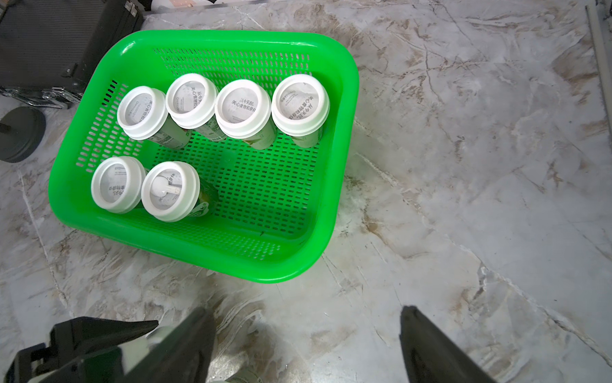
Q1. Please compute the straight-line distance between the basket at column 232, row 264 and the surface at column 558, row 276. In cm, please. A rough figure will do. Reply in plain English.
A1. The straight-line distance between the basket at column 232, row 264 and the surface at column 558, row 276 is 35 cm.

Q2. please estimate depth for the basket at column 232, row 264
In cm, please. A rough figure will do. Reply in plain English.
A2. The basket at column 232, row 264 appears at a camera distance of 23 cm.

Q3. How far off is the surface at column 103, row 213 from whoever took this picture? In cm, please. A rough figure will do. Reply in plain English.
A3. The camera is separated from the surface at column 103, row 213 by 29 cm.

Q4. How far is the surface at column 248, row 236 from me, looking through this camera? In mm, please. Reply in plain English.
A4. The surface at column 248, row 236 lies at roughly 320 mm from the camera.

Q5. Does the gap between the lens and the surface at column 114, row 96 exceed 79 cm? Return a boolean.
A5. false

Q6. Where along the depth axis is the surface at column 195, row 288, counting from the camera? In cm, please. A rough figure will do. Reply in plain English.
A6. In camera coordinates, the surface at column 195, row 288 has a depth of 33 cm.

